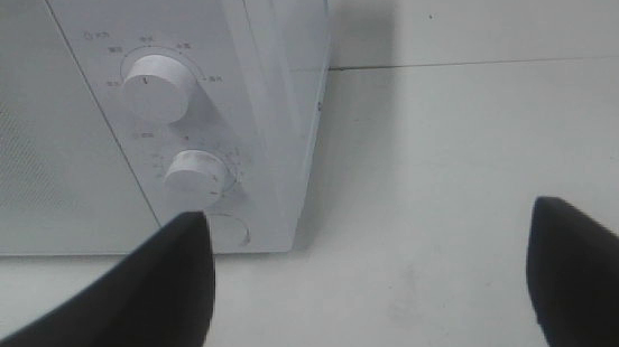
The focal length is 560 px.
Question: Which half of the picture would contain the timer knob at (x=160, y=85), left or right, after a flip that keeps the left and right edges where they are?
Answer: left

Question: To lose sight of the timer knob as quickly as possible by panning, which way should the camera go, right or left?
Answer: right

